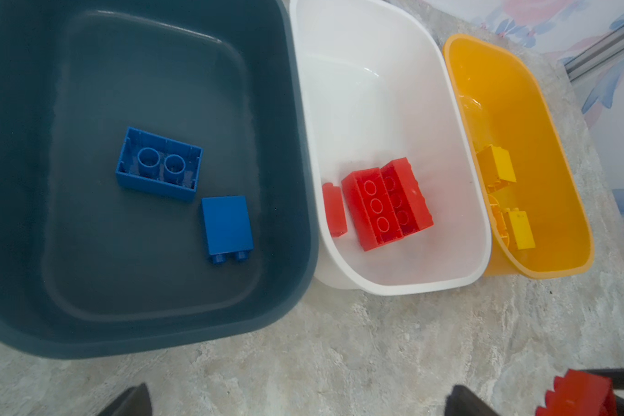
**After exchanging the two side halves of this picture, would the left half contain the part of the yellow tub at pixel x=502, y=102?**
yes

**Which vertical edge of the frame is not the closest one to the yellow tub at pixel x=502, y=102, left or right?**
left

